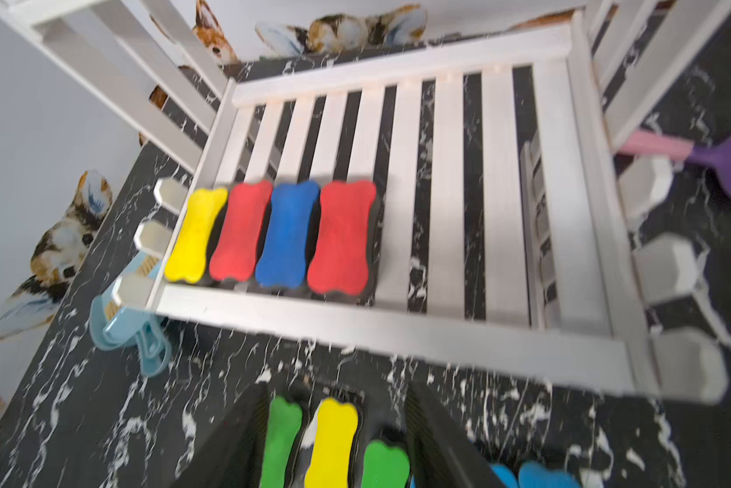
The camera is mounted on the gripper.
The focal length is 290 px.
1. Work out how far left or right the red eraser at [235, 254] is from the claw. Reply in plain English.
Measured left/right from the fingertips, the red eraser at [235, 254] sits 7.2 cm left.
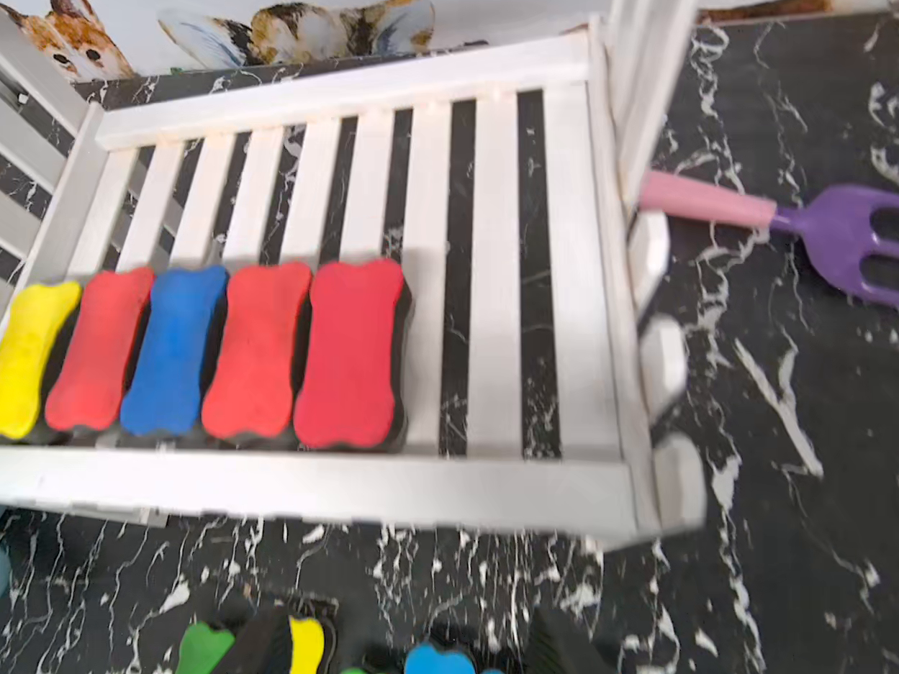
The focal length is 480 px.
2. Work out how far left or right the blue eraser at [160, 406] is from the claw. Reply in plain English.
Measured left/right from the fingertips, the blue eraser at [160, 406] sits 10.1 cm left.
